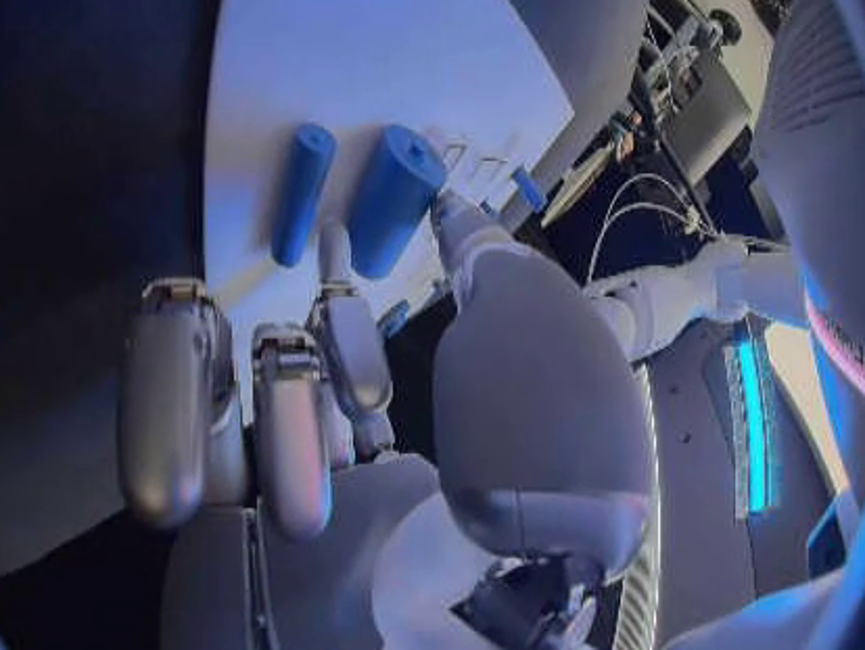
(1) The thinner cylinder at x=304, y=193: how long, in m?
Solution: 0.047
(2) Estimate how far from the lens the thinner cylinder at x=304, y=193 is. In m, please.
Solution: 0.091
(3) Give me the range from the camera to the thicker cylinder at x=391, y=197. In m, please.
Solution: 0.124
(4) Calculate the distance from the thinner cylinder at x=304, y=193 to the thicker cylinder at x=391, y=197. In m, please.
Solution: 0.045
